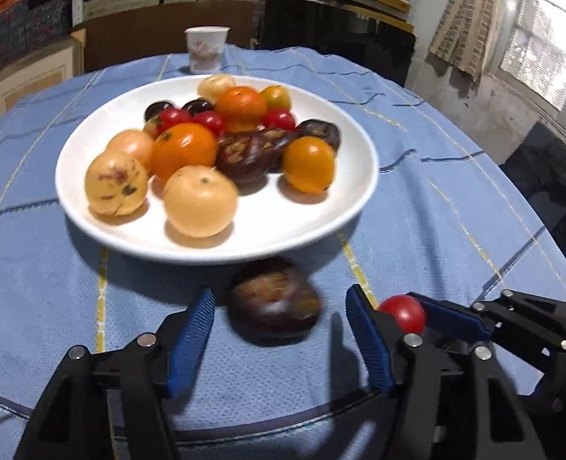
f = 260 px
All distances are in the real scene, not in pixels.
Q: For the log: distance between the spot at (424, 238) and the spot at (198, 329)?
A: about 17.4 cm
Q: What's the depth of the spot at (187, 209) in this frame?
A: about 12.0 cm
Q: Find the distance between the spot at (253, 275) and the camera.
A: about 12.1 cm
